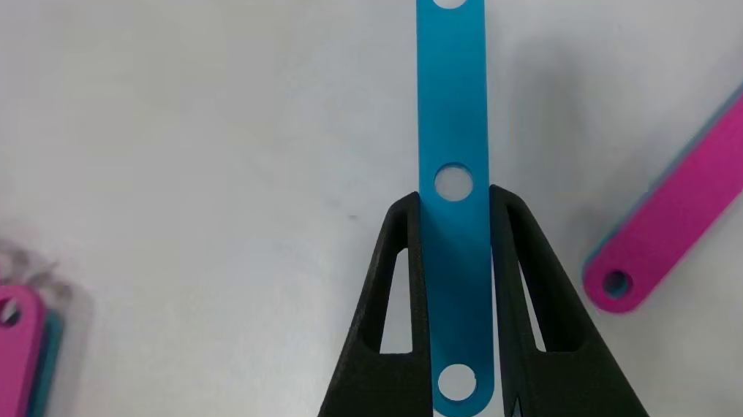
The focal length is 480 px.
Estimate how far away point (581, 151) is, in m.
0.17
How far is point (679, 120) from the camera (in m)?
0.17
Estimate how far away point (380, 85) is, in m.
0.17
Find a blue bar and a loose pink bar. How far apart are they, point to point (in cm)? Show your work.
Blue bar: at (453, 104), depth ≈ 13.1 cm
Loose pink bar: at (728, 155), depth ≈ 15.0 cm
Gap across the image ≈ 9.0 cm
Depth gap = 15.0 - 13.1 = 1.9 cm
Distance = sqrt(gap across the image^2 + depth gap^2) = sqrt(9.0^2 + 1.9^2) = 9.2 cm
